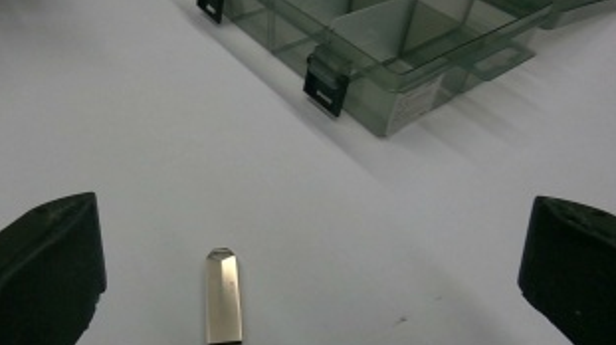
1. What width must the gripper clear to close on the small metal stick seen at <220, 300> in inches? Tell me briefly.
The width across the small metal stick seen at <220, 300> works out to 0.5 in.
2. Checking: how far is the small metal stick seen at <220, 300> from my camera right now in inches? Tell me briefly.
The small metal stick seen at <220, 300> has a depth from the camera of 6.4 in.
